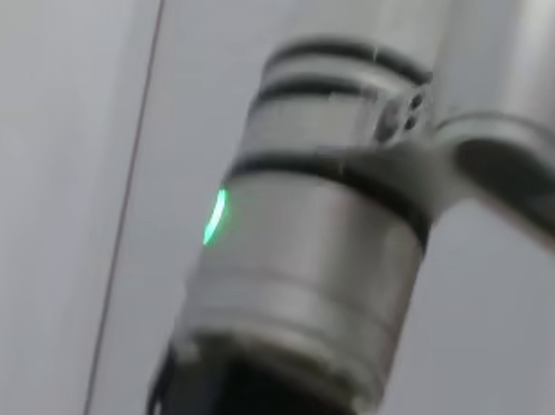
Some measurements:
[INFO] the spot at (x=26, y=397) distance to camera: 828 mm
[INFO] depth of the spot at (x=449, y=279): 816 mm
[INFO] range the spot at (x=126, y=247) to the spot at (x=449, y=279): 276 mm
